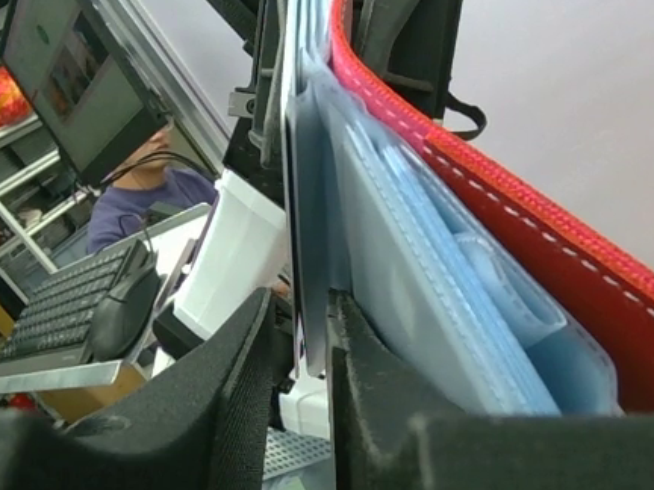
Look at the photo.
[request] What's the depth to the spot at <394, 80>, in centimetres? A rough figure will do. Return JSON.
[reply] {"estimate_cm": 21}
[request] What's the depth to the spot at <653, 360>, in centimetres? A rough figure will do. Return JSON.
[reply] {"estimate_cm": 11}
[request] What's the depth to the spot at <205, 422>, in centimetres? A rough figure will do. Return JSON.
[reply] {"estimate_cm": 8}
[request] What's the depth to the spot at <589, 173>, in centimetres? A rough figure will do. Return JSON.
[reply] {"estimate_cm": 65}
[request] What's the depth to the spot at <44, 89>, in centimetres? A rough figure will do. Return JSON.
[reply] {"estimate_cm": 75}
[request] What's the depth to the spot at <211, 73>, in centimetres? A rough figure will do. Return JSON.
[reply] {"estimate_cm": 71}
